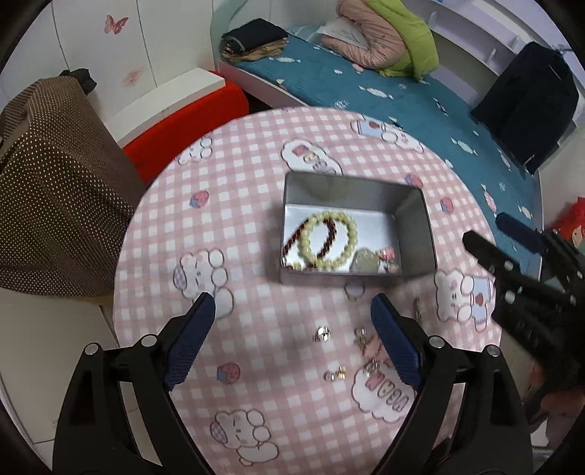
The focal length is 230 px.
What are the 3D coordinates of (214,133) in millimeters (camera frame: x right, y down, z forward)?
(-117, -152, 295)

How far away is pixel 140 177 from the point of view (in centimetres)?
85.3

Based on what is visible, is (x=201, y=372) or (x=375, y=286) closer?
(x=201, y=372)

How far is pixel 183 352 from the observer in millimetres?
77

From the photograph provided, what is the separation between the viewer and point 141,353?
63mm

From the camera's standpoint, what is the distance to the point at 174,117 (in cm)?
79.4

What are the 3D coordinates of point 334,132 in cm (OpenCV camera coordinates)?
(6.3, -15.7, 31.3)

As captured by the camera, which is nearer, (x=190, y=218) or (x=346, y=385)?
(x=346, y=385)

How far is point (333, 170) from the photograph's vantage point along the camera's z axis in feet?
0.932

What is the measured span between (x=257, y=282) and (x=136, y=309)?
14.5cm

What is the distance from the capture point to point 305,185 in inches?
8.55

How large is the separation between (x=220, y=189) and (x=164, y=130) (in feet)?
2.705

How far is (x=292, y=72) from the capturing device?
0.846m

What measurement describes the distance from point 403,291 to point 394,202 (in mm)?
102

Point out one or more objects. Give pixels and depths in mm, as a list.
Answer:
- studs (323, 333): 207 mm
- cloth (256, 190): 264 mm

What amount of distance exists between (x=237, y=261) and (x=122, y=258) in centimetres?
15.2

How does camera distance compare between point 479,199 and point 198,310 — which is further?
point 479,199

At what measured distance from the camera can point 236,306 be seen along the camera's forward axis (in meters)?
0.211
